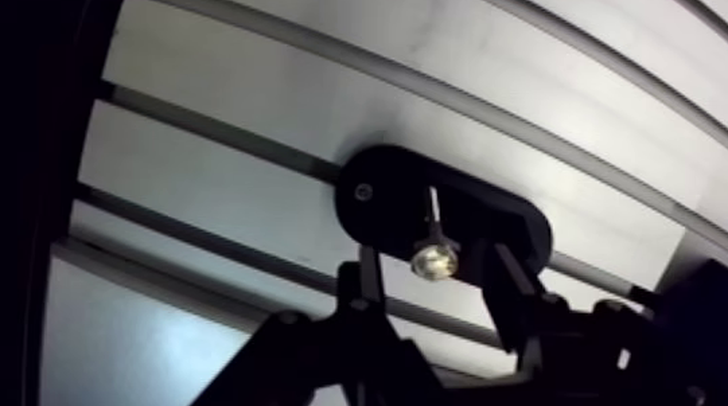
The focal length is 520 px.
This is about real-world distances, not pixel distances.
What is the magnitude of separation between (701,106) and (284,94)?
20.7 cm

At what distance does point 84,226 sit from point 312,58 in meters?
0.134

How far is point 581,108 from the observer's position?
21.8cm

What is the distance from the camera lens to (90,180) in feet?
0.704

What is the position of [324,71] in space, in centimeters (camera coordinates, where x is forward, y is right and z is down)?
(20.9, -1.6, -5.4)

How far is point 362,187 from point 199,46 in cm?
9.1

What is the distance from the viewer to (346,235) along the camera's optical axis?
0.230 m

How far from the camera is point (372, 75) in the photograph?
211 millimetres

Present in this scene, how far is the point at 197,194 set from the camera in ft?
0.723

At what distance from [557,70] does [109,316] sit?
0.777 feet

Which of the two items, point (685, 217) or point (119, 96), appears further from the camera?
point (685, 217)

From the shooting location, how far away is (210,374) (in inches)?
9.21

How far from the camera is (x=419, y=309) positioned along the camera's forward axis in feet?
0.815

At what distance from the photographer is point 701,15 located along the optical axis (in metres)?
0.213

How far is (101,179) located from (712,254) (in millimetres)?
325

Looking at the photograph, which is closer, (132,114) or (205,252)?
(132,114)

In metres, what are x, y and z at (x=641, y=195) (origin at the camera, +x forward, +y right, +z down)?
(0.241, 0.144, -0.005)

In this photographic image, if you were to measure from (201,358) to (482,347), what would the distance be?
14.0 cm

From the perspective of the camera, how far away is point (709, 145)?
22.7cm

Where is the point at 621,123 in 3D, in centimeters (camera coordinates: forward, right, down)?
(22.1, 12.2, -3.8)

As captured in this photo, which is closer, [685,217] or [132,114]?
[132,114]
